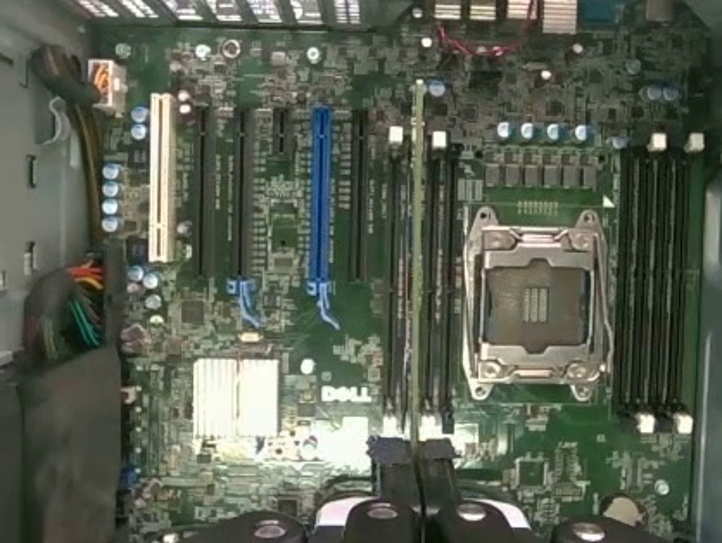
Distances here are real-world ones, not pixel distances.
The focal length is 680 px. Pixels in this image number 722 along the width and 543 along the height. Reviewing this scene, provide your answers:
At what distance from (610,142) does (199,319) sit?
238mm

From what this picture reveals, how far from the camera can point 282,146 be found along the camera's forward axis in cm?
35.2

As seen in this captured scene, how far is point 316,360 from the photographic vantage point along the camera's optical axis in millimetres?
367

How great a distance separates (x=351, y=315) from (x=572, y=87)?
170 millimetres

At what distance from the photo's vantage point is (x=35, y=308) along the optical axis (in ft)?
0.978

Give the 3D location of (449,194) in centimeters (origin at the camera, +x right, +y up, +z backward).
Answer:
(4.7, 4.1, -35.6)

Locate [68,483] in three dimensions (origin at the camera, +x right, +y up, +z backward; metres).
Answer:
(-0.122, -0.089, -0.290)

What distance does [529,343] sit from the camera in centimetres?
36.2

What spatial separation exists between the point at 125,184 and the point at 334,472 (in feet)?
0.622

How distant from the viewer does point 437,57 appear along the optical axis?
0.354 meters

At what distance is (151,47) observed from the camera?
356 millimetres

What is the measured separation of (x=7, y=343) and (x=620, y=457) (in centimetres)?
30.9

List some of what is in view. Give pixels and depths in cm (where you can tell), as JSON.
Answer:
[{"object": "ram", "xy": [417, 258]}, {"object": "empty CPU socket", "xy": [534, 303], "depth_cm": 36.1}]

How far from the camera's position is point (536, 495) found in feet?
1.217

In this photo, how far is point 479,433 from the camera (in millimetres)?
369
